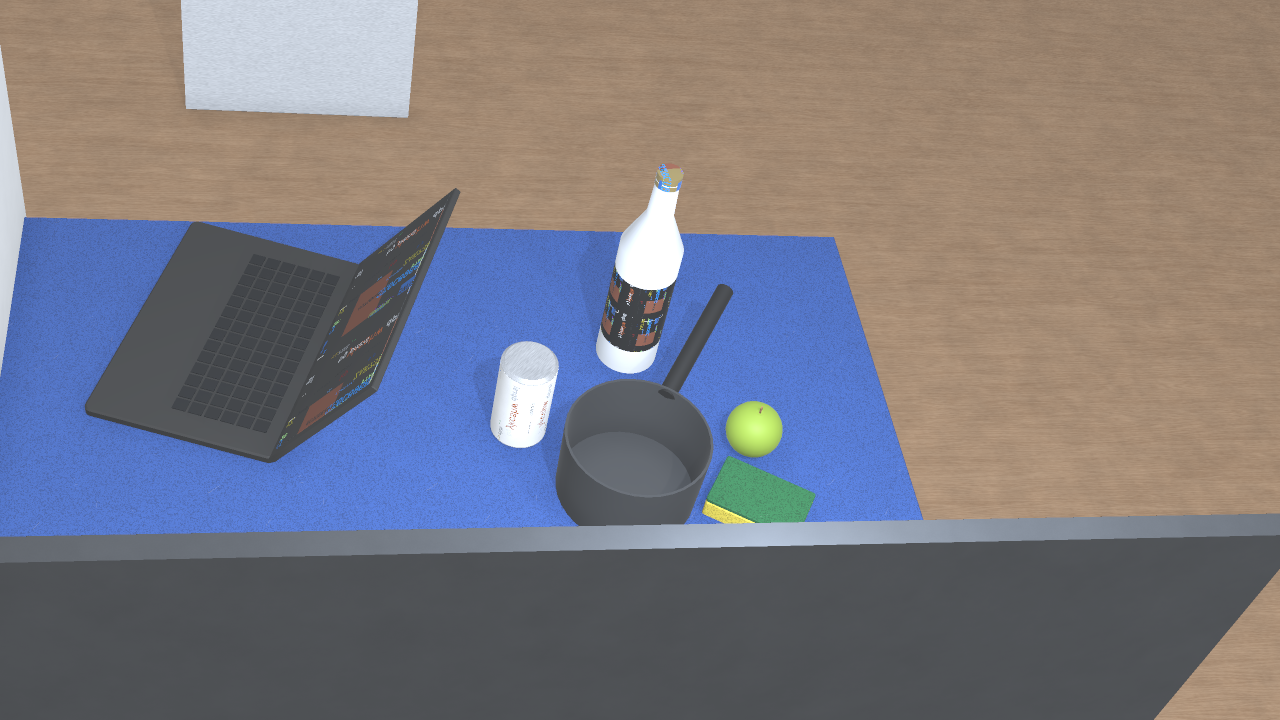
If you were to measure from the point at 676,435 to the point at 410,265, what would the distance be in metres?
0.368

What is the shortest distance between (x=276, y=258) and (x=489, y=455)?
1.276ft

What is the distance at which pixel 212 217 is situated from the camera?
3.038 m

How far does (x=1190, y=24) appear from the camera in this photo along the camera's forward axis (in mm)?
4105

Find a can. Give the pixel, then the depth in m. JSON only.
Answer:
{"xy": [523, 394], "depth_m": 1.784}

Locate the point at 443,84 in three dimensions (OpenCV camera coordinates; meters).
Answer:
(-0.424, -0.594, 3.421)

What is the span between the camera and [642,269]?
1.836 metres

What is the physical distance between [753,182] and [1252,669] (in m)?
1.383

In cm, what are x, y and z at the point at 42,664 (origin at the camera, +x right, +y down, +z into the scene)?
(-41.2, 21.0, 109.2)

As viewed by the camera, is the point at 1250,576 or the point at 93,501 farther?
the point at 93,501

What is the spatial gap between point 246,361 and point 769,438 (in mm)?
622

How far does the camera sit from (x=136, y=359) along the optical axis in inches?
72.19

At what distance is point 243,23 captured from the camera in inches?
121.49

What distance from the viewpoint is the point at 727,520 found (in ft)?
6.010

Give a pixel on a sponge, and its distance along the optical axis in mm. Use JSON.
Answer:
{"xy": [755, 496], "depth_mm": 1834}

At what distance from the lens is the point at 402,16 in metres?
3.127

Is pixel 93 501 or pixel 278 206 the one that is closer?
pixel 93 501

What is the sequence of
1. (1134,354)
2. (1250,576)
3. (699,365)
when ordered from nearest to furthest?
(1250,576)
(699,365)
(1134,354)

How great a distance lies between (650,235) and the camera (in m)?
1.816
